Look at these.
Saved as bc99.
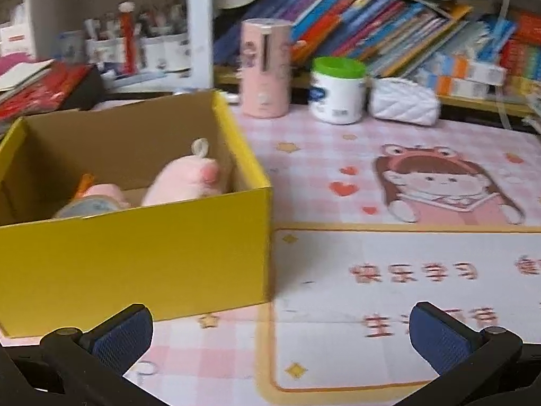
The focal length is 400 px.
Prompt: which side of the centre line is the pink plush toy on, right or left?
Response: left

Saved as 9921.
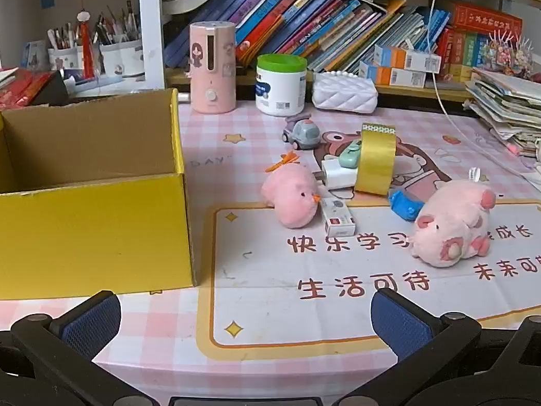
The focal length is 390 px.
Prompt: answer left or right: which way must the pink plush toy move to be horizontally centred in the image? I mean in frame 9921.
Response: left

